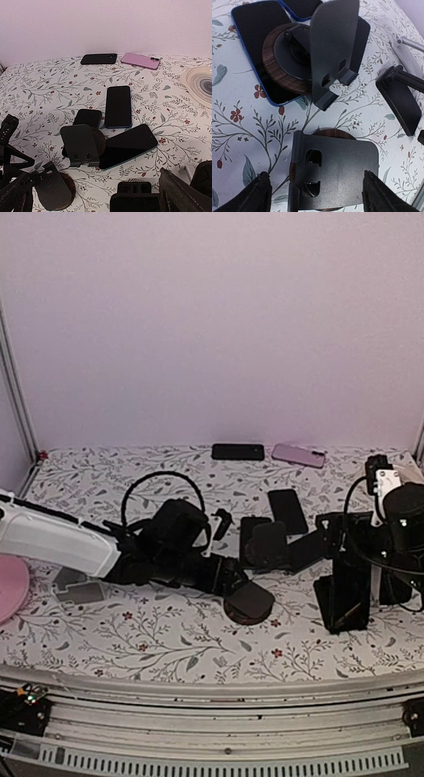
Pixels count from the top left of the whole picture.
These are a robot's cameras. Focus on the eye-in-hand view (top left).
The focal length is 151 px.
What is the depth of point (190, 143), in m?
0.299
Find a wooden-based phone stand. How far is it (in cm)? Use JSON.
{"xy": [79, 143], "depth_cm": 30.1}
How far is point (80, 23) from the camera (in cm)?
53.7
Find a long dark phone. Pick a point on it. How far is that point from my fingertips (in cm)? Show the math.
Where the fingertips would meet: pixel (95, 181), depth ≈ 9.3 cm
Long dark phone: pixel (118, 113), depth ≈ 39.5 cm
Forward = object depth - fingertip depth = 39.5 - 9.3 = 30.2 cm
Right of the fingertips ≈ 6.4 cm
Down from the fingertips ≈ -3.1 cm
Distance = √(forward² + right² + down²) = √(30.2² + 6.4² + (-3.1)²) = 31.0 cm
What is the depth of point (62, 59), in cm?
67.1
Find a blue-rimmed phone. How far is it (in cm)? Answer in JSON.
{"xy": [128, 146], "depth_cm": 32.6}
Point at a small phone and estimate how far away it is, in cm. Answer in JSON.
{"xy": [87, 118], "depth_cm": 40.2}
